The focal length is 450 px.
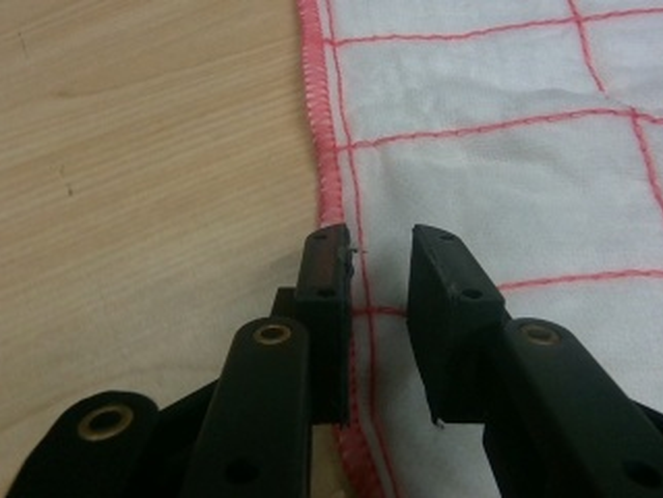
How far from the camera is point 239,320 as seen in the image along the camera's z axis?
0.374ft

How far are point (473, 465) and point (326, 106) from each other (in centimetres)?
10.7

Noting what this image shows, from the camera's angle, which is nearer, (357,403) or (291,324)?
(291,324)

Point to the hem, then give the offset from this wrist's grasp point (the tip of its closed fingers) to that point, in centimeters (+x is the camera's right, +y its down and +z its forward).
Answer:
(324,156), offset (-1.3, -3.5, 2.0)

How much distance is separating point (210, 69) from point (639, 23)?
0.14 meters

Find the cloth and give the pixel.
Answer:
(521, 156)

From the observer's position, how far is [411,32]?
0.502ft

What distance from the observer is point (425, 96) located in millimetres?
141

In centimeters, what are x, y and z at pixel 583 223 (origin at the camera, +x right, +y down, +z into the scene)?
(6.8, -0.7, 12.0)

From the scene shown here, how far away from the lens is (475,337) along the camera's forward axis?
0.07m

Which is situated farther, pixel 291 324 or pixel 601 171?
pixel 601 171

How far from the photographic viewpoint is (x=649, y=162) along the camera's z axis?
4.97 inches

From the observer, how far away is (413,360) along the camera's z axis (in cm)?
10.7

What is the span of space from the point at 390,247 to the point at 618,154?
73 mm

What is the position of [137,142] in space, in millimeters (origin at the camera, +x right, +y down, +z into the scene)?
(-60, -33, 140)

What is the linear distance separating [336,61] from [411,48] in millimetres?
25

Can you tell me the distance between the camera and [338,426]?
0.336 ft

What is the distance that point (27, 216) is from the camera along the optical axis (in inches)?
5.13

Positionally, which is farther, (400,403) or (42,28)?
(42,28)
